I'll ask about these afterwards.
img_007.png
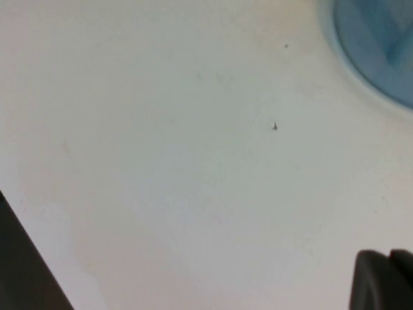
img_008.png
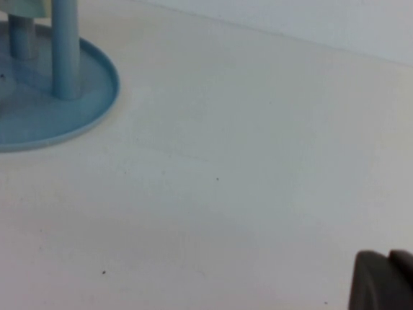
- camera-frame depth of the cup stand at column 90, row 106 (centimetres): 38.3
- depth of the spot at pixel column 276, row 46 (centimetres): 55.0
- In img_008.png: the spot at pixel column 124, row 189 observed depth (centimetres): 32.1
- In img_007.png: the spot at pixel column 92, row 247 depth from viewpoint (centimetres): 33.9
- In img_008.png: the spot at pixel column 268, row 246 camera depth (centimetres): 30.9
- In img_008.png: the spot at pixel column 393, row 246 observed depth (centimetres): 33.3
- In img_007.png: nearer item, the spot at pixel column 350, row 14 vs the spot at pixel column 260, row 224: spot at pixel column 260, row 224
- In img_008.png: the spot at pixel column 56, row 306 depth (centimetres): 24.6
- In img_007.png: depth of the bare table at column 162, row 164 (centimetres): 35.6
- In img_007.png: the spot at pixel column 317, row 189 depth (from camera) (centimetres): 34.4
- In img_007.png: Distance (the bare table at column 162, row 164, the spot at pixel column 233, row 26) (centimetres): 13.9
